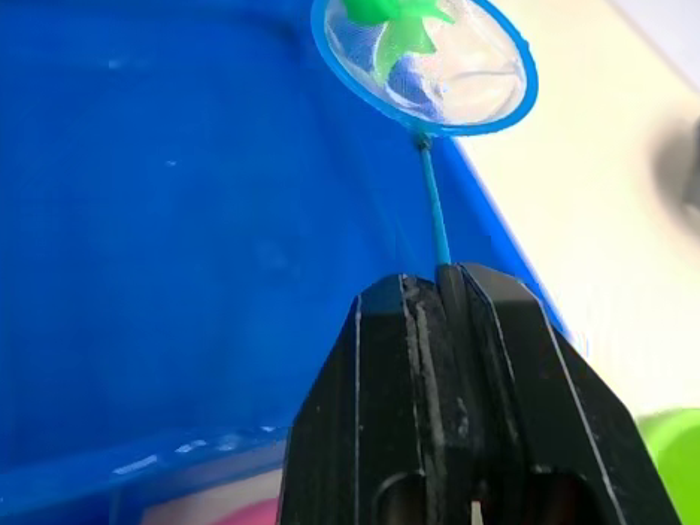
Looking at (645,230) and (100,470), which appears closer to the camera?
(100,470)

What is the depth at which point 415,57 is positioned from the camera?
0.17m

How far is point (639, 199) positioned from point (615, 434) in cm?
42.1

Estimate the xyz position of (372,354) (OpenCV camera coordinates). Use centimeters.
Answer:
(0.3, 1.1, 6.7)

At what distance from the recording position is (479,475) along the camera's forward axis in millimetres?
61

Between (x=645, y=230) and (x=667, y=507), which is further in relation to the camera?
(x=645, y=230)

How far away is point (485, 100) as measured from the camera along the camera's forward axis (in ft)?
0.57

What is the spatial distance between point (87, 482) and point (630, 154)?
450 millimetres

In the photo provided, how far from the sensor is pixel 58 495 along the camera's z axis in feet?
0.46

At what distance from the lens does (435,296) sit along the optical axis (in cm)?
7.9

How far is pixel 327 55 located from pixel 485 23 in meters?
0.05

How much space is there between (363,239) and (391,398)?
231mm

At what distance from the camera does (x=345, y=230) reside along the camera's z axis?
0.29 meters

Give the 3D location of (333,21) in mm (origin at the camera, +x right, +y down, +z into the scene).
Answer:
(-5, -73, 176)

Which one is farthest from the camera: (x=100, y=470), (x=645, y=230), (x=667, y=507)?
(x=645, y=230)

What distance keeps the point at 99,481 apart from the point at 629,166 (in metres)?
0.43

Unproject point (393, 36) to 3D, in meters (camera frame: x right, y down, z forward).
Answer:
(0.013, -0.068, 0.175)

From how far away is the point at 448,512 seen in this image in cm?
6.0

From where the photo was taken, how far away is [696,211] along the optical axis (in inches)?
17.50

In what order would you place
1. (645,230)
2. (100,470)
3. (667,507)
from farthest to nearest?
(645,230), (100,470), (667,507)

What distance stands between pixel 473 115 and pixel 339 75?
42 mm

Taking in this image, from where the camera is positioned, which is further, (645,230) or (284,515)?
(645,230)

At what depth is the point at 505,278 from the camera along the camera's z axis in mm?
79
